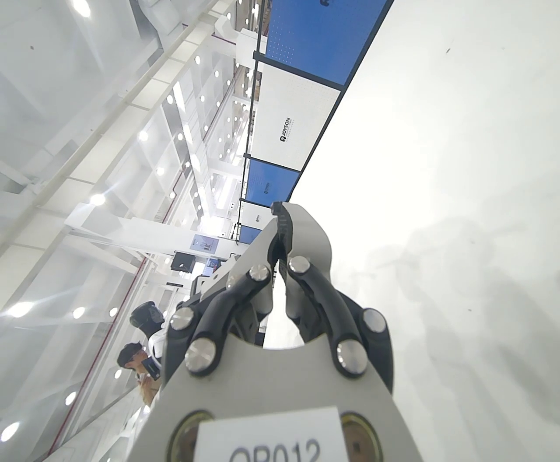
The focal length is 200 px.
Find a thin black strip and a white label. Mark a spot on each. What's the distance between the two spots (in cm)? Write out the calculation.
Thin black strip: at (263, 58), depth: about 185.1 cm
White label: at (309, 435), depth: about 4.5 cm
Difference across the image: about 158.9 cm
Depth difference = 185.1 - 4.5 = 180.6 cm
Total distance = sqrt(difference across the image^2 + depth difference^2) = sqrt(158.9^2 + 180.6^2) = 240.6 cm
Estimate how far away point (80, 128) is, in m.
3.381
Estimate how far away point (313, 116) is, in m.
2.305
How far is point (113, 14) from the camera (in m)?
3.397
